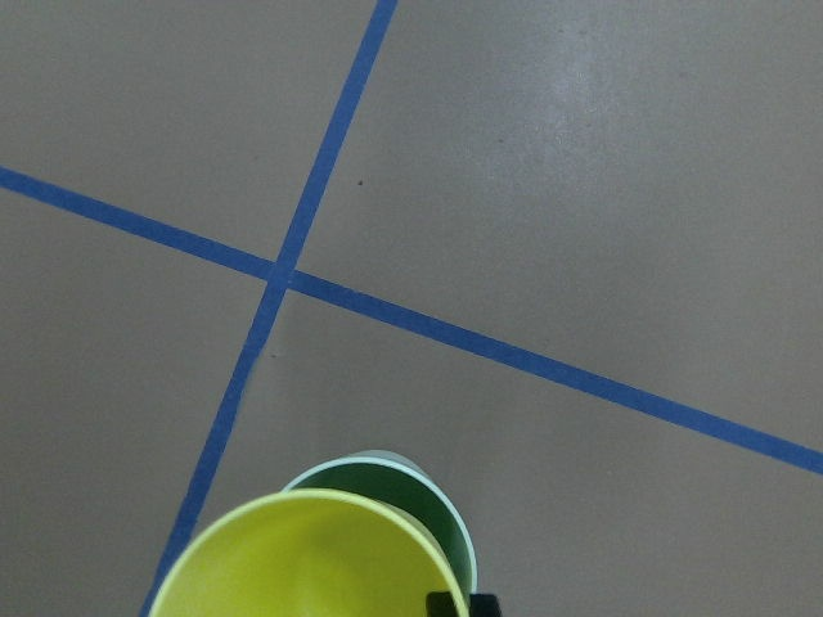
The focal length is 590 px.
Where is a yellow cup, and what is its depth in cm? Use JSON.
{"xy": [304, 552], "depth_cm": 20.2}
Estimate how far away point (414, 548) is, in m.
0.193
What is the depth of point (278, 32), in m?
0.306
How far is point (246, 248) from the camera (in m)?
0.296
